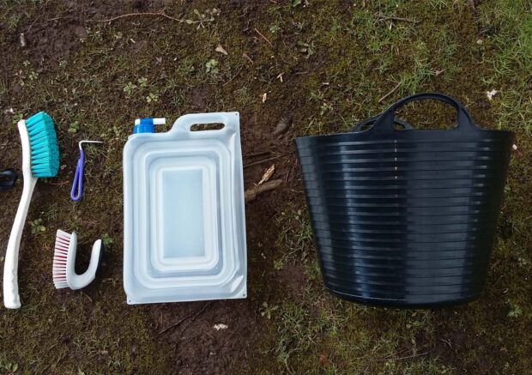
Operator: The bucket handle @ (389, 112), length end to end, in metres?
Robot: 0.16
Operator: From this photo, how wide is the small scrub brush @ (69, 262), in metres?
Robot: 0.11
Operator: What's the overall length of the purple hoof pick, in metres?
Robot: 0.13
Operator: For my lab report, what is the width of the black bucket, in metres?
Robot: 0.38
